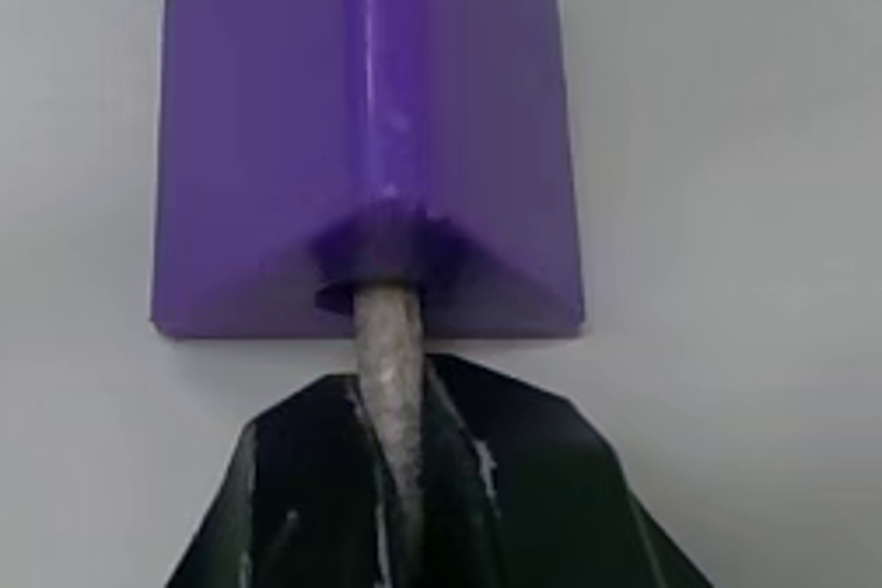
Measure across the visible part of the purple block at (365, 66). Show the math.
Physical size ~ 3.0 cm
Edge pixels: (167, 69), (562, 65)
Size in pixels = sqrt((562 - 167)**2 + (69 - 65)**2) = 395 px
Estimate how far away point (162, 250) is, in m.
0.10
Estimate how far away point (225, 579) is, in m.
0.07
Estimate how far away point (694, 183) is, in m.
0.11
